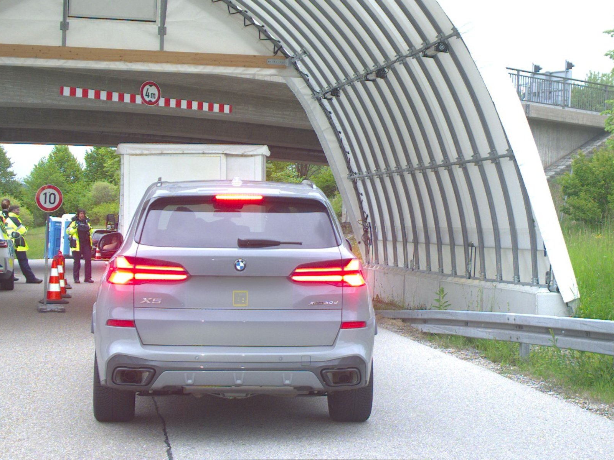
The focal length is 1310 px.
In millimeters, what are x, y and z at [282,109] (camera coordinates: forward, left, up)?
(42225, 790, 3859)

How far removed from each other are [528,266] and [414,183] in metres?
5.11

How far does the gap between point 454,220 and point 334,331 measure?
43.3 ft

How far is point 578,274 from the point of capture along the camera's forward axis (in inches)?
669

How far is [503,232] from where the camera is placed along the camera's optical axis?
1941cm

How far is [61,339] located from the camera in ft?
51.6

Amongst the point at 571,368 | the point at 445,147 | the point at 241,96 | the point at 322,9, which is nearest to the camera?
the point at 571,368

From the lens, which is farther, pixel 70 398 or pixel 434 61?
pixel 434 61

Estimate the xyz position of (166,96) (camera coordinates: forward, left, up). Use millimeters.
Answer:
(39450, 4217, 4000)

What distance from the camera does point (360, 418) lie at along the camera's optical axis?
917 centimetres

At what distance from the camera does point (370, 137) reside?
82.9 ft

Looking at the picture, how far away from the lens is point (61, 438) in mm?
8741

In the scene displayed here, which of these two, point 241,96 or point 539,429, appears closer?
point 539,429

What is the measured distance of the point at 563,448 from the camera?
875 centimetres

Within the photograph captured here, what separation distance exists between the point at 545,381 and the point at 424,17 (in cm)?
775

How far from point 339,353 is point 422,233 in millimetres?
15422

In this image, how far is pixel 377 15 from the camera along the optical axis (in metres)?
20.5

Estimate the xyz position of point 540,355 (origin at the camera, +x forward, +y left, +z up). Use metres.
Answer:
(13.88, -2.47, -1.32)

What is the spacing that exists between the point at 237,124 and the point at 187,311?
39089mm

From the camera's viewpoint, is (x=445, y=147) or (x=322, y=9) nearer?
(x=445, y=147)

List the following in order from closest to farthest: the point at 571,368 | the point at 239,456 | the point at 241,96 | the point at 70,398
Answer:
the point at 239,456 < the point at 70,398 < the point at 571,368 < the point at 241,96

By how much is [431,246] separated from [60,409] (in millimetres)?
14151

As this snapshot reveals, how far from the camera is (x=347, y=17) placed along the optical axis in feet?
72.1
